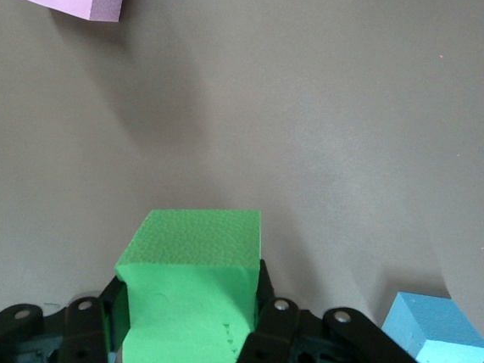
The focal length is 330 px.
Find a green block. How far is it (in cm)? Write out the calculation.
Pixel: (189, 265)
Opposite edges: (128, 286), (256, 286)
Size in pixels = 256 − 128 = 128 px
True size ≈ 5.1 cm
Distance = focal length × true size / size in pixels = 330 × 5.1 / 128 = 13.1 cm
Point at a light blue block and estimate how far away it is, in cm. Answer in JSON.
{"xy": [426, 325], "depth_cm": 31.3}
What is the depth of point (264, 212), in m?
0.33
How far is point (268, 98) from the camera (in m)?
0.28
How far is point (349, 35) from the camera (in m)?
0.26
